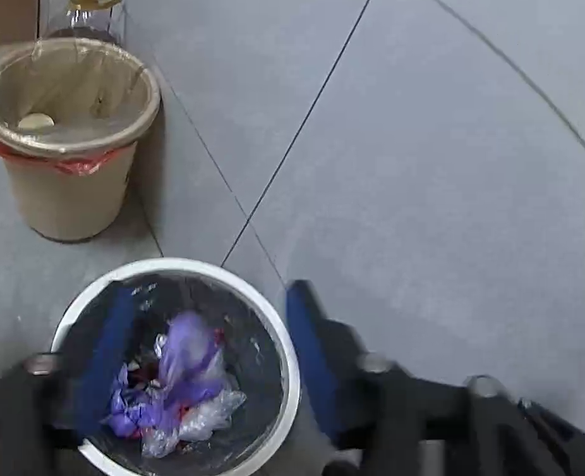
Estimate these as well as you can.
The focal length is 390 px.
**Are the camera and the surface at [429, 164] separated by more than 11 cm?**
yes

**Are the camera and the surface at [280, 325] separated by more than 70 cm?**
no

**Are the camera and the surface at [122, 115] separated by more than 100 cm?**
no

**Are the camera and the surface at [69, 313] separated by more than 20 cm?**
yes

**Are the camera and the surface at [257, 75] separated by more than 60 cm?**
no

